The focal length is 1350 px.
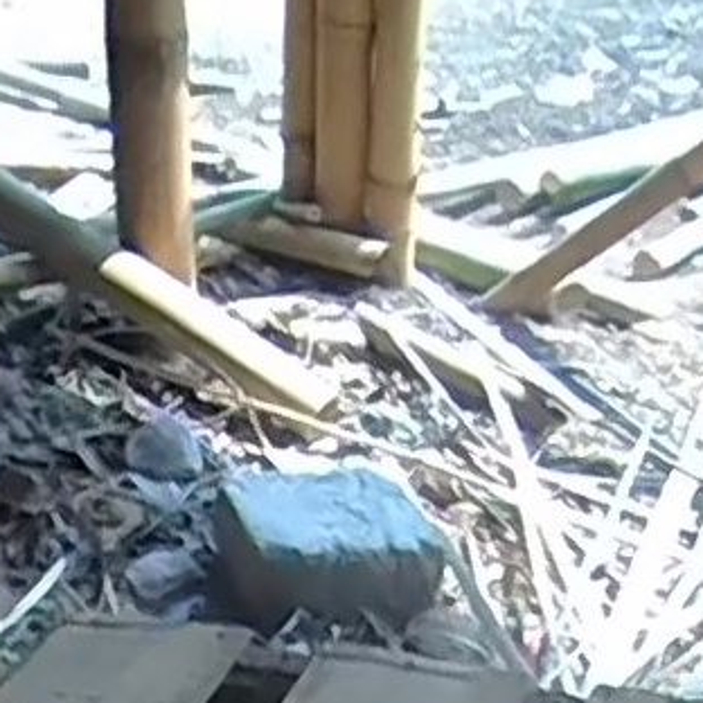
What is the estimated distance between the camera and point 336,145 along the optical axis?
2.178m

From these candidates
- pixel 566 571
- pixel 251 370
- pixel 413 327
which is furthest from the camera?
pixel 413 327

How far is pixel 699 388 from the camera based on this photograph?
1973mm

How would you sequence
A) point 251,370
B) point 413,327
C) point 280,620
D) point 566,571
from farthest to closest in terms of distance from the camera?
1. point 413,327
2. point 251,370
3. point 566,571
4. point 280,620

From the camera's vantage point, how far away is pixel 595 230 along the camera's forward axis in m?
1.996

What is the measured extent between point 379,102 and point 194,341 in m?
0.642

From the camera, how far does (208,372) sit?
1771 millimetres

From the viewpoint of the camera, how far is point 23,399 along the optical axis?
5.527 ft

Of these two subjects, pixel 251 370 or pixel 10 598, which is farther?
pixel 251 370

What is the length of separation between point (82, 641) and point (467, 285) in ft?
5.707

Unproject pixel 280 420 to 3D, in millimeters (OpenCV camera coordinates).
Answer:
(-88, 86, 1686)

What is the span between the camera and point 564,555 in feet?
4.918

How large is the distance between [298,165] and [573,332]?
0.520 metres

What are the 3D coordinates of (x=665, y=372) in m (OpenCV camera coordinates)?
(0.472, 0.032, 2.015)

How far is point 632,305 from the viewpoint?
225.1 cm

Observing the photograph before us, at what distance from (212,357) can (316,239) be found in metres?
0.564

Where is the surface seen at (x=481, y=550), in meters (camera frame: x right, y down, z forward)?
(0.147, 0.225, 1.510)

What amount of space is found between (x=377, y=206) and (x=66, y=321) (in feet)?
1.866

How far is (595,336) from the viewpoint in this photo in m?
2.127

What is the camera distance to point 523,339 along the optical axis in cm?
203.1

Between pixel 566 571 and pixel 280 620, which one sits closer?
pixel 280 620

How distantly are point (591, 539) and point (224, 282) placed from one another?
0.841 metres

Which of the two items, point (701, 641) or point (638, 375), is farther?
point (638, 375)
